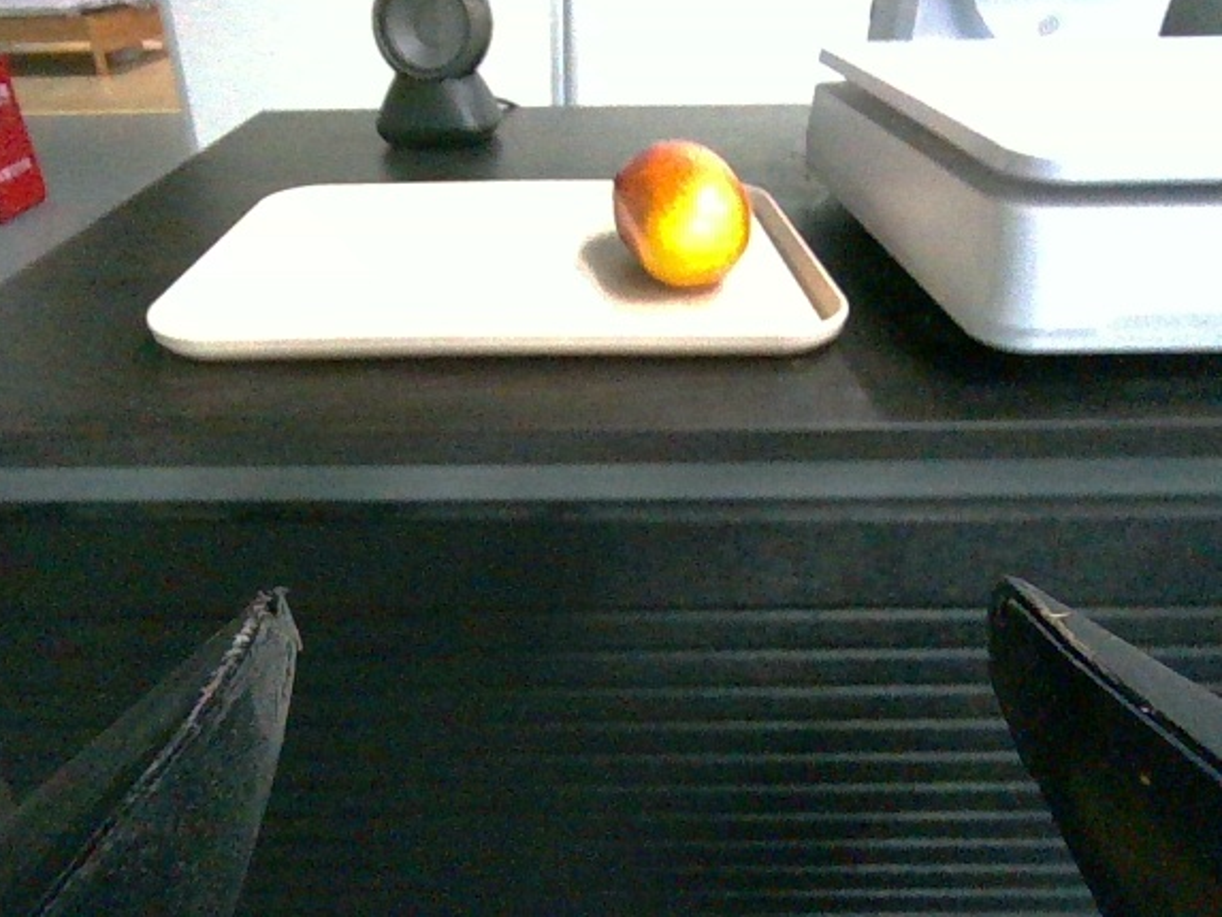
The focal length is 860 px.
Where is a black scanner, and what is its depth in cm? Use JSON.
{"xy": [433, 56], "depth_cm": 67.1}
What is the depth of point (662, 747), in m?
0.377
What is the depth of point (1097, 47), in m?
0.495
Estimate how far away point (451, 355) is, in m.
0.363
